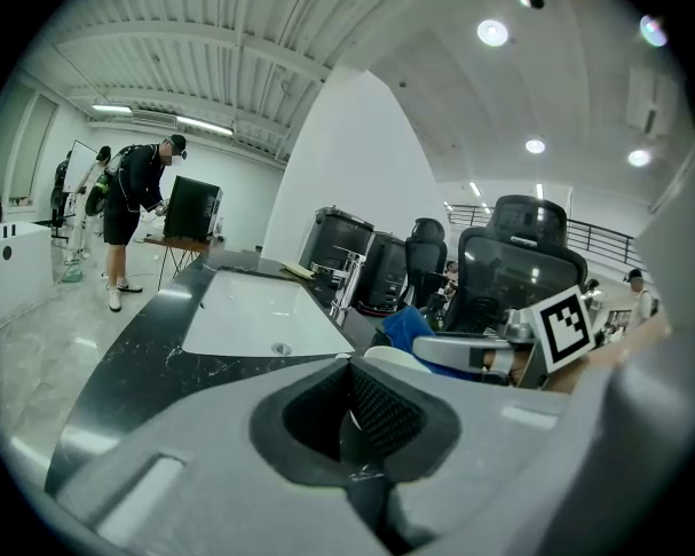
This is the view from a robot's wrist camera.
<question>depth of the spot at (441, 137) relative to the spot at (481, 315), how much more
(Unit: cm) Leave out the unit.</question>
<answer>264</answer>
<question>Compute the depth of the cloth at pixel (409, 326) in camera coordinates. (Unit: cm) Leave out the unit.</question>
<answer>19</answer>
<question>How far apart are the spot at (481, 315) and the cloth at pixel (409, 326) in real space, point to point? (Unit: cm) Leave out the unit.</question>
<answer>67</answer>
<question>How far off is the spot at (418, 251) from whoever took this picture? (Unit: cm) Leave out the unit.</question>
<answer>124</answer>
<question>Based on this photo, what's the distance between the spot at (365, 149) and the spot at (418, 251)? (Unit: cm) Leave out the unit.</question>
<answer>151</answer>
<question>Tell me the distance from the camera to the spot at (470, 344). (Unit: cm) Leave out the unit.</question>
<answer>14</answer>
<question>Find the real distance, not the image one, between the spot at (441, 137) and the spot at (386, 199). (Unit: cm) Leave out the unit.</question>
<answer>319</answer>
